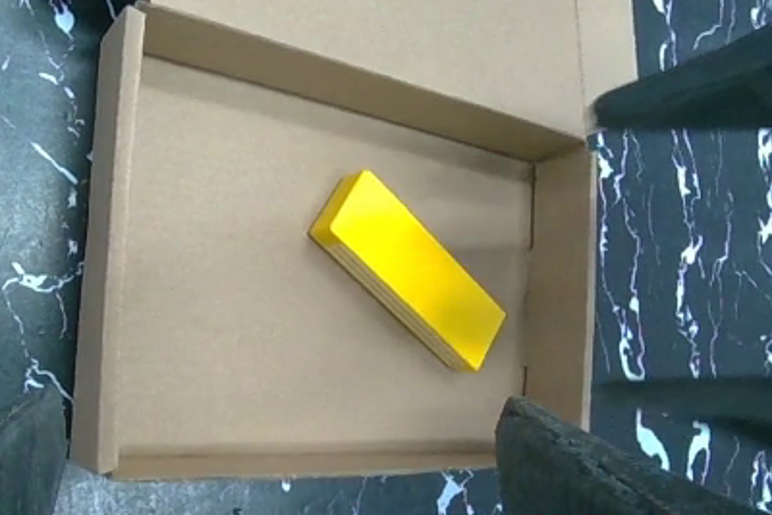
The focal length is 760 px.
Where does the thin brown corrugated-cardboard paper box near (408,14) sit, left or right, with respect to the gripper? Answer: right
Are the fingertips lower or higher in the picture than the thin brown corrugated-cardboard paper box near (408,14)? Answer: lower
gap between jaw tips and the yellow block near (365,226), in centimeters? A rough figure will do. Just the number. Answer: 13
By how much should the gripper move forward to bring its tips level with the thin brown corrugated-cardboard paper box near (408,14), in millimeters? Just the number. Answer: 173
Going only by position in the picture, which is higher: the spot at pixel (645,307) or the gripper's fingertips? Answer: the spot at pixel (645,307)
